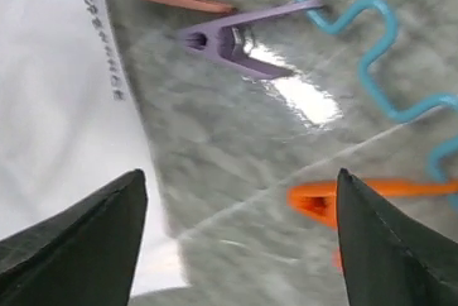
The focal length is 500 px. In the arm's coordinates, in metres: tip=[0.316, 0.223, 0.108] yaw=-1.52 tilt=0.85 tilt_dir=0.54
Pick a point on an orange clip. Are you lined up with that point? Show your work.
Orange clip: pixel (405, 189)
Going straight down, the gripper lands at: (343, 134)
Gap right in the picture: about 0.032 m
Gap up in the picture: about -0.019 m
Picture right, in the arm's axes = (cos(yaw), sin(yaw)) = (cos(-1.52), sin(-1.52)) = (0.051, -0.999)
Picture up, in the arm's axes = (-sin(yaw), cos(yaw)) = (0.999, 0.051)
Move = gap right * picture right + gap up * picture up = 0.032 * (0.051, -0.999) + (-0.019) * (0.999, 0.051) = (-0.017, -0.033) m
New position = tip + move = (0.316, 0.223) + (-0.017, -0.033) = (0.299, 0.190) m
Length of the move = sqrt((-0.017)^2 + (-0.033)^2) = 0.037 m
Lined up (within 0.02 m)? 0.037 >= 0.02, so no
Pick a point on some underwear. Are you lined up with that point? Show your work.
Underwear: pixel (33, 101)
Going straight down, the gripper lands at: (343, 134)
Gap right in the picture: about -0.209 m
Gap up in the picture: about 0.007 m
Picture right, in the arm's axes = (cos(yaw), sin(yaw)) = (cos(-1.52), sin(-1.52)) = (0.051, -0.999)
Picture up, in the arm's axes = (-sin(yaw), cos(yaw)) = (0.999, 0.051)
Move = gap right * picture right + gap up * picture up = -0.209 * (0.051, -0.999) + 0.007 * (0.999, 0.051) = (-0.004, 0.209) m
New position = tip + move = (0.316, 0.223) + (-0.004, 0.209) = (0.312, 0.432) m
Length of the move = sqrt((-0.004)^2 + 0.209^2) = 0.209 m
Lined up (within 0.02 m)? 0.209 >= 0.02, so no
